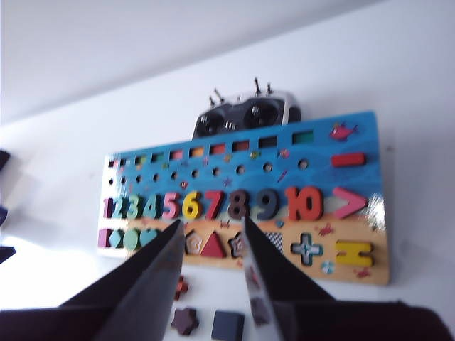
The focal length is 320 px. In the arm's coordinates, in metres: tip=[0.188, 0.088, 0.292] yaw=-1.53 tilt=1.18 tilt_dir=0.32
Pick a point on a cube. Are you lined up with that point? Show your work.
Cube: at (227, 325)
Where the gripper would land, going straight down: below the image
Error right in the image ~ -0.124 m
Error up in the image ~ 0.020 m
Image right, in the arm's axes = (cos(yaw), sin(yaw)) = (cos(-1.53), sin(-1.53)) = (0.041, -0.999)
Image up, in the arm's axes = (-sin(yaw), cos(yaw)) = (0.999, 0.041)
Move = error right * image right + error up * image up = -0.124 * (0.041, -0.999) + 0.020 * (0.999, 0.041) = (0.015, 0.125) m
Goal = tip + move = (0.188, 0.088) + (0.015, 0.125) = (0.203, 0.213) m
Distance to move = sqrt(0.015**2 + 0.125**2) = 0.126 m
Lined up (within 0.02 m)? 0.126 >= 0.02, so no
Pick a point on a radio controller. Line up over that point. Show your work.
Radio controller: at (247, 113)
Where the gripper would land, going straight down: below the image
Error right in the image ~ -0.073 m
Error up in the image ~ 0.279 m
Image right, in the arm's axes = (cos(yaw), sin(yaw)) = (cos(-1.53), sin(-1.53)) = (0.041, -0.999)
Image up, in the arm's axes = (-sin(yaw), cos(yaw)) = (0.999, 0.041)
Move = error right * image right + error up * image up = -0.073 * (0.041, -0.999) + 0.279 * (0.999, 0.041) = (0.276, 0.084) m
Goal = tip + move = (0.188, 0.088) + (0.276, 0.084) = (0.464, 0.172) m
Distance to move = sqrt(0.276**2 + 0.084**2) = 0.288 m
Lined up already (within 0.02 m)? 0.288 >= 0.02, so no
